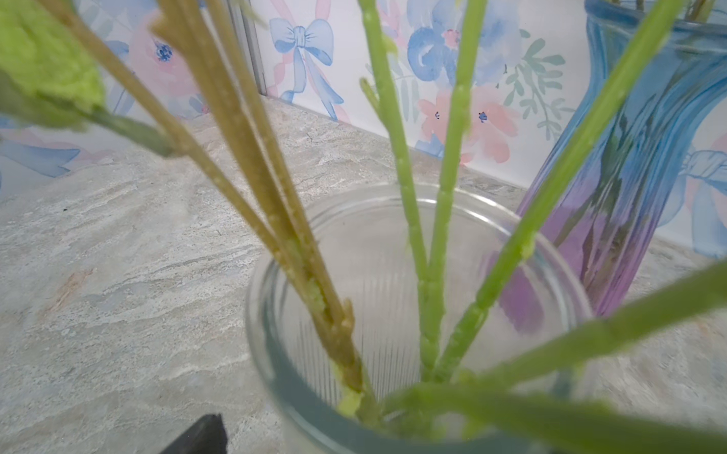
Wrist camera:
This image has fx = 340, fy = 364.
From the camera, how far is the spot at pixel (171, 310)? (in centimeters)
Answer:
The spot at pixel (171, 310) sits about 31.3 cm away.
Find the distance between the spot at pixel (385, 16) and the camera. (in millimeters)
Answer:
It's 473 mm away.
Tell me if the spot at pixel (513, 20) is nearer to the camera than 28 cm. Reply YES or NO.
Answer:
NO.
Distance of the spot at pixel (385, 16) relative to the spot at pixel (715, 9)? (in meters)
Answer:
They're about 0.371 m apart.
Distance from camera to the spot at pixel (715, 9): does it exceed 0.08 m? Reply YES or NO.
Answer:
YES.
